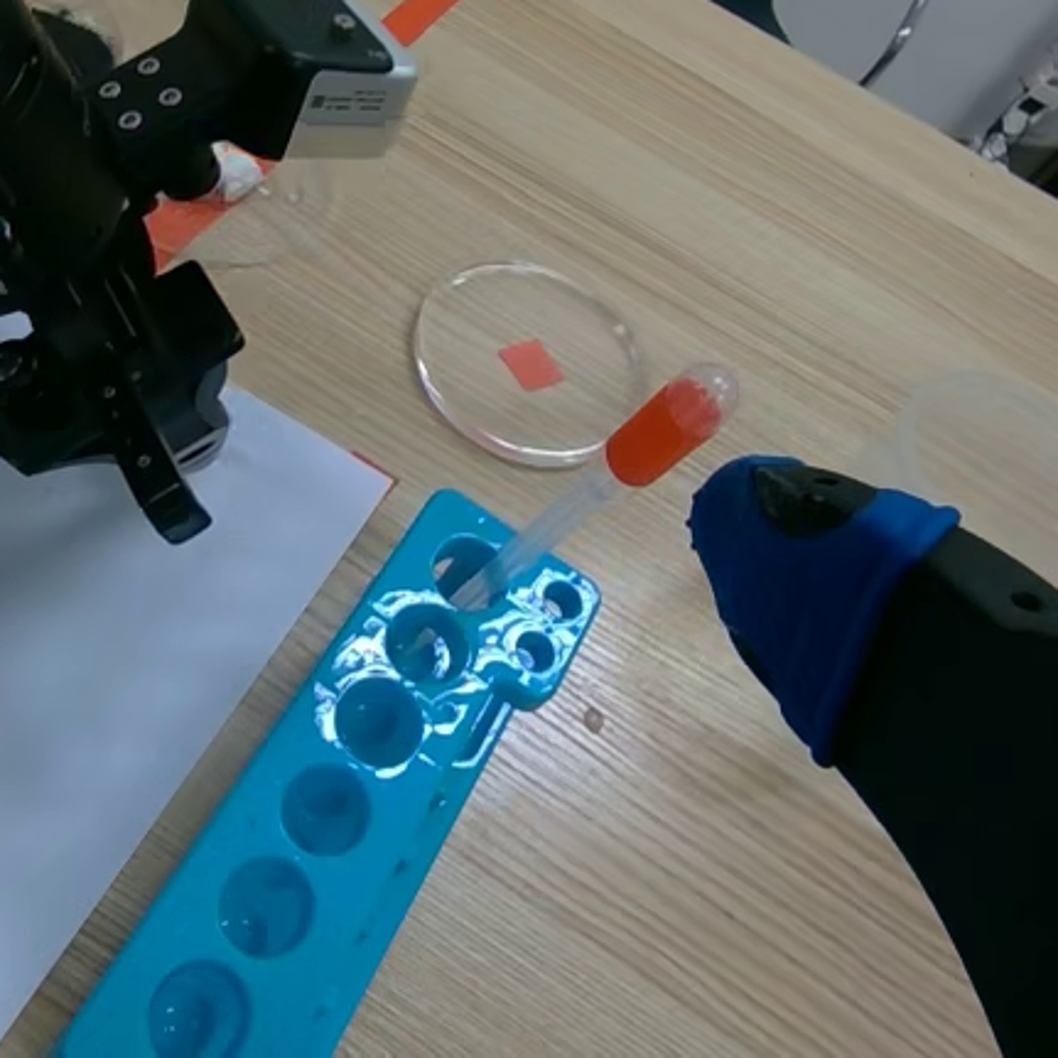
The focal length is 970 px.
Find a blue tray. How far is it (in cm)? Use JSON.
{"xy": [386, 727], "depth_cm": 27.1}
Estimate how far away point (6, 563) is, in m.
0.282
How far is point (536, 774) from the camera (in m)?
0.290
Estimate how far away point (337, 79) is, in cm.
20.7
